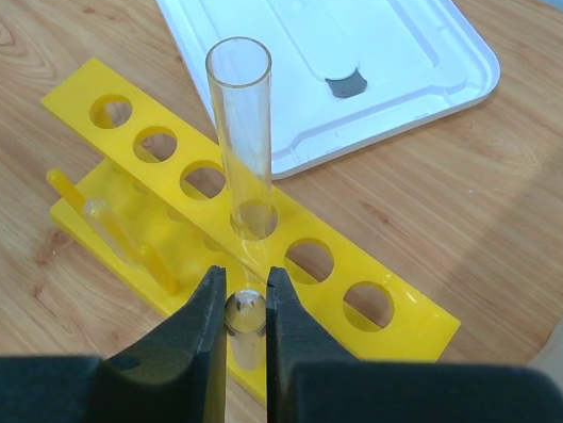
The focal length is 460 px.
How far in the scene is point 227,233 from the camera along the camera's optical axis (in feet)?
0.664

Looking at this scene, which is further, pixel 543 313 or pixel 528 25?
pixel 528 25

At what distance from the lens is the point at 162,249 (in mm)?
282

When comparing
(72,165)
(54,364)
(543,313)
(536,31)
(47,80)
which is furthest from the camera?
(536,31)

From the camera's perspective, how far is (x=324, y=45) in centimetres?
36.9

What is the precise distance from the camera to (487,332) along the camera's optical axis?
0.282m

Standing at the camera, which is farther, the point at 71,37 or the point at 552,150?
the point at 71,37

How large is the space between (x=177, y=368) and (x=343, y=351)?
3.0 centimetres

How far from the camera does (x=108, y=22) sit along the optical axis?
37.7cm

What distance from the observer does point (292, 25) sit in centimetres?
37.8

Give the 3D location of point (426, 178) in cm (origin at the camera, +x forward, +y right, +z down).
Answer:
(32.6, 10.2, -2.3)

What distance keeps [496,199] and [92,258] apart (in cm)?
27.6

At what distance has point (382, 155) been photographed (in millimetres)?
333

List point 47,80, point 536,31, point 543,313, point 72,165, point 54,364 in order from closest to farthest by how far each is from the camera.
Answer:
1. point 54,364
2. point 543,313
3. point 72,165
4. point 47,80
5. point 536,31

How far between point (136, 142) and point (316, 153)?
0.133 metres

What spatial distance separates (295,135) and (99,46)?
181 millimetres

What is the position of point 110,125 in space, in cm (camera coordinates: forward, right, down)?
(24.0, -9.1, -4.6)

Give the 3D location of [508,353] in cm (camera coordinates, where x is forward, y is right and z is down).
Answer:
(27.8, 13.7, 8.6)

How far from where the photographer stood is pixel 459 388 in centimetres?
3.3

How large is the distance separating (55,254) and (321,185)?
0.602 feet

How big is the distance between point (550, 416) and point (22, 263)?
0.319m

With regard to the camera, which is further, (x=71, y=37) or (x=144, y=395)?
(x=71, y=37)

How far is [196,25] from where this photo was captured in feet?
1.212
